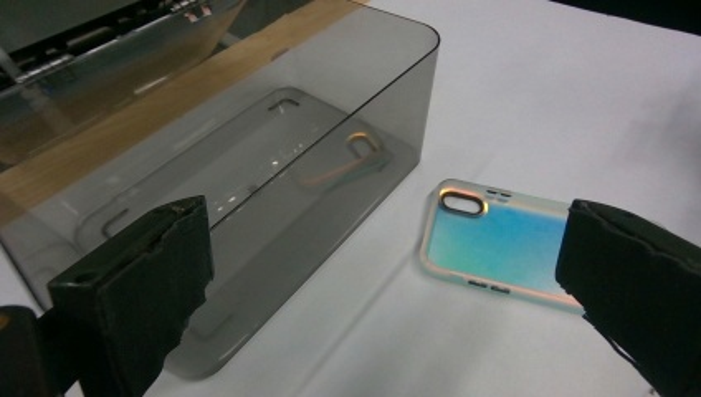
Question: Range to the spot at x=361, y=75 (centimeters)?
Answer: about 28.3 cm

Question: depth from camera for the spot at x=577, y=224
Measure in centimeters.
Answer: about 8.3 cm

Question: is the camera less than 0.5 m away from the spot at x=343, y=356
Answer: yep

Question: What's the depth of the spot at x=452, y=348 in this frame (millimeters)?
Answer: about 197 mm

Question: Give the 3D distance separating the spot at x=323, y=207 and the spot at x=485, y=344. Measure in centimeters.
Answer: about 11.7 cm

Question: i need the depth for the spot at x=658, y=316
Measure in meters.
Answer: about 0.065 m

